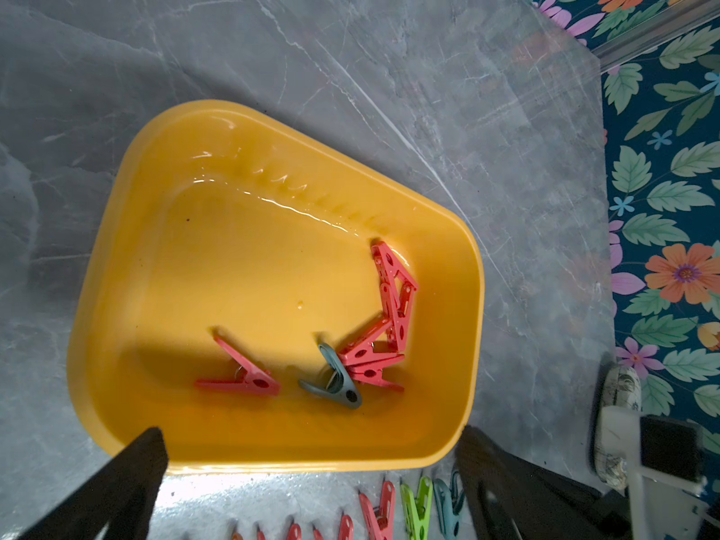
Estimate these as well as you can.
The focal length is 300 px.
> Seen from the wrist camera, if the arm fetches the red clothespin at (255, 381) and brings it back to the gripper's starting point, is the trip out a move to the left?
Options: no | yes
yes
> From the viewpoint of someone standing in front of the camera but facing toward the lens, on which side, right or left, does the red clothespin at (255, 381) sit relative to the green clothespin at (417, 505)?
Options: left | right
right
